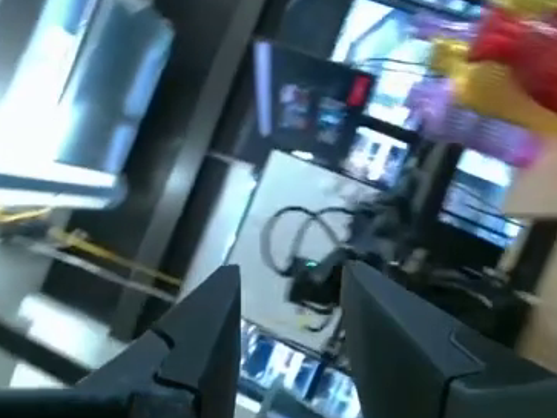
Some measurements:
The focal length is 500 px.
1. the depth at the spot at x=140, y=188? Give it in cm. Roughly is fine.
373 cm.
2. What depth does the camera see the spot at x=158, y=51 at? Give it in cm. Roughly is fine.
373 cm.
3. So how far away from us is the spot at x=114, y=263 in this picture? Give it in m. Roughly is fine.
3.71 m.
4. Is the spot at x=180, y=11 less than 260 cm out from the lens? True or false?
False.
